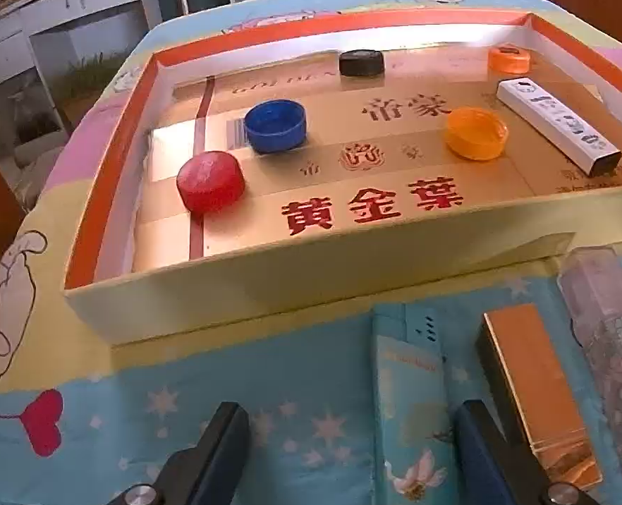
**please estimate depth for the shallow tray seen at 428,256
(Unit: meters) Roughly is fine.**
The shallow tray seen at 428,256 sits 0.14 m from the camera.

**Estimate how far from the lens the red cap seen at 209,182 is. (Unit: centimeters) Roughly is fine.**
The distance from the camera to the red cap seen at 209,182 is 18 cm.

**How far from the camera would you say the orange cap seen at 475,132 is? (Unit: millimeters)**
The range from the camera to the orange cap seen at 475,132 is 189 mm.

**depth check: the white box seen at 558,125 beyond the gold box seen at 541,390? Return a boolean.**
true

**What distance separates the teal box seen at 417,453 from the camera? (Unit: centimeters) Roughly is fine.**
The z-distance from the camera to the teal box seen at 417,453 is 10 cm.

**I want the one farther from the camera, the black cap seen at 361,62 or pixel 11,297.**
Of the black cap seen at 361,62 and pixel 11,297, the more distant from the viewpoint is the black cap seen at 361,62.

